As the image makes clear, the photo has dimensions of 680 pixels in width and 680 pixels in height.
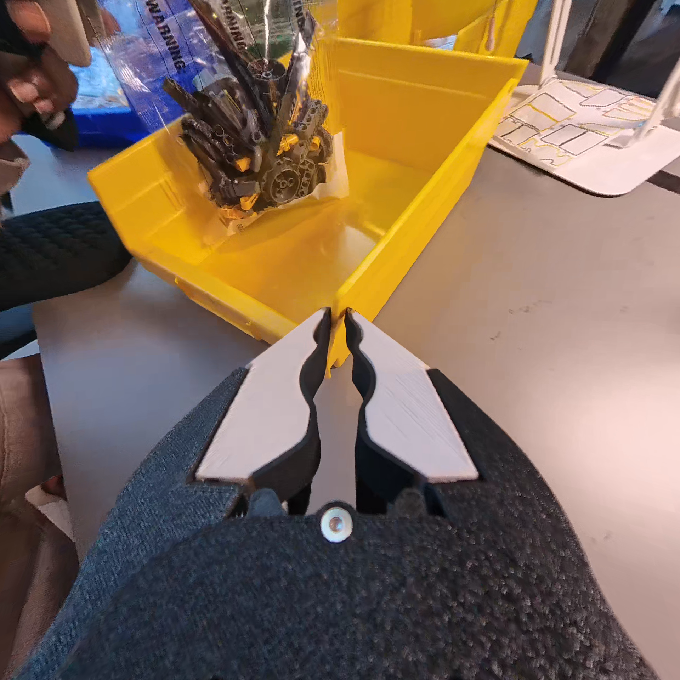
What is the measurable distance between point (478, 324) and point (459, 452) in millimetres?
187

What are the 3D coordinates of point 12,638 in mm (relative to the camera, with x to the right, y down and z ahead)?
(-172, 157, 150)

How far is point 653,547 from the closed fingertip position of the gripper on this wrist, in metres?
0.212

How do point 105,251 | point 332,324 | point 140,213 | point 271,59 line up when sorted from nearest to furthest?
point 332,324, point 271,59, point 140,213, point 105,251

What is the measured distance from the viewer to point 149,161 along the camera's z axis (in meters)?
0.223

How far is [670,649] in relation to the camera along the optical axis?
136mm

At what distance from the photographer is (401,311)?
24.4 cm

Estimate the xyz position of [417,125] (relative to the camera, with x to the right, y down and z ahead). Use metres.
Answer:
(0.079, -0.220, 0.293)

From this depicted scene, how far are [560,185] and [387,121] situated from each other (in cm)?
19.9

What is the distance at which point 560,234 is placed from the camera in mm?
272

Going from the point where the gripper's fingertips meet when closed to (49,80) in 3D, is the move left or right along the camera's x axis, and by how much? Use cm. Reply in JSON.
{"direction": "left", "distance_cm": 20.8}

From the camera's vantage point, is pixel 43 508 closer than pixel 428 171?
Yes

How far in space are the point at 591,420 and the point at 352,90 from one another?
1.211 ft

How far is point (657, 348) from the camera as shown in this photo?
21.0cm

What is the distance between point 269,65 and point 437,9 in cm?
47.0

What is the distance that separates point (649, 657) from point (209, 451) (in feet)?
0.743

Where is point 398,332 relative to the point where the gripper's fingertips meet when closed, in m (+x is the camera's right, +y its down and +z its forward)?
(0.048, 0.008, 0.081)

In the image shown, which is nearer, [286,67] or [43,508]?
[43,508]

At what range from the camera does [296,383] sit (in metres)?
0.088

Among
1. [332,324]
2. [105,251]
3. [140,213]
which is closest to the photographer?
[332,324]

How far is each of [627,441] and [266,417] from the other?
0.232 m

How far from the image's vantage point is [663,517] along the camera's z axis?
0.527ft

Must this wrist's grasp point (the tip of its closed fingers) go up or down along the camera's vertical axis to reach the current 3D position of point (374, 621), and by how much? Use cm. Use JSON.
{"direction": "down", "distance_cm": 5.5}

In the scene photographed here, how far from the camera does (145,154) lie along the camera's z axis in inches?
8.64

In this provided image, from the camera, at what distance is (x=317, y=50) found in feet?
0.849

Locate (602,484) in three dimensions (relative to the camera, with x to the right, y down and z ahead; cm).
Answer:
(15.7, 8.7, 17.1)

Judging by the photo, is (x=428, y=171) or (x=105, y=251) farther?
(x=428, y=171)
